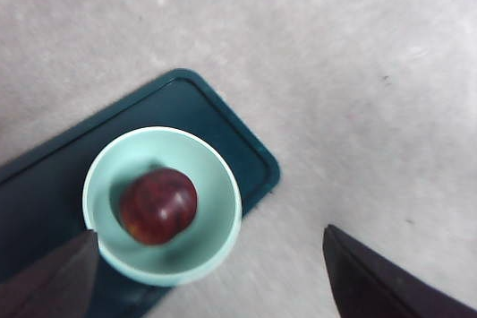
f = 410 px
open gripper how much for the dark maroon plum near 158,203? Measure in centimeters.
6.3 cm
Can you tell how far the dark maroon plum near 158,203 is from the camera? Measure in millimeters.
311 mm
